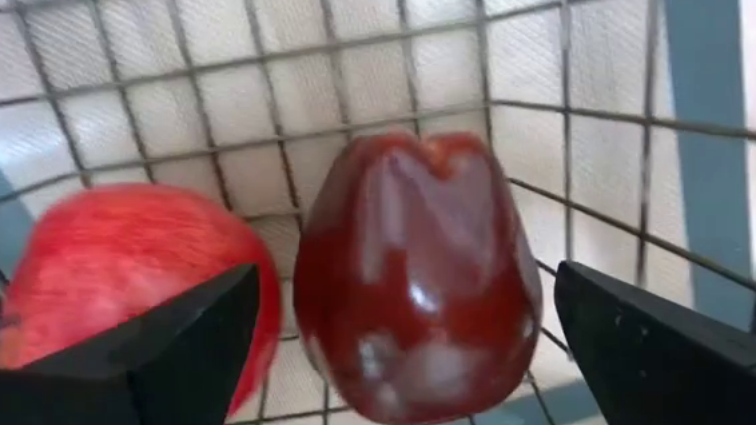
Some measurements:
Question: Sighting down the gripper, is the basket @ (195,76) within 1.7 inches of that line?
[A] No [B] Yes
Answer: A

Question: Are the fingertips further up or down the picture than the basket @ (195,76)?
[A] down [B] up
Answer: A

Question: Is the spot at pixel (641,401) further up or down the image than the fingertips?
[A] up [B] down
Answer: B

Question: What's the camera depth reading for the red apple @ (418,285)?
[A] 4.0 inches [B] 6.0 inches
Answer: A

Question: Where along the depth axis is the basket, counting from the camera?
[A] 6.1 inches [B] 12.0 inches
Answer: A

